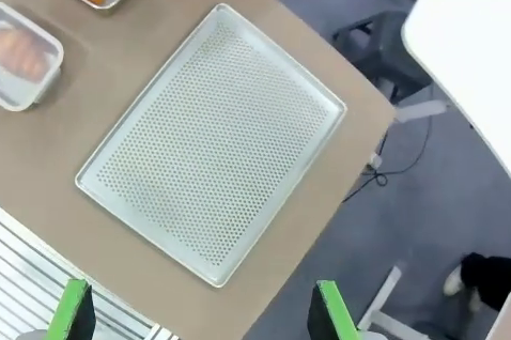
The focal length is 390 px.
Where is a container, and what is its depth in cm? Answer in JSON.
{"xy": [9, 85], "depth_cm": 59.4}
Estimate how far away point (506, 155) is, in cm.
76.5
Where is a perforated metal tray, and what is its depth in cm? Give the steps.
Position in the image: (203, 159)
Edge pixels: (145, 237), (283, 52)
Apparent size = √((283 − 145)² + (237 − 52)²) = 231 px
True size ≈ 40.7 cm
Distance = focal length × true size / apparent size = 390 × 40.7 / 231 = 68.7 cm
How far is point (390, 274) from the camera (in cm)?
165.4
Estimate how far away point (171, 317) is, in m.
0.640
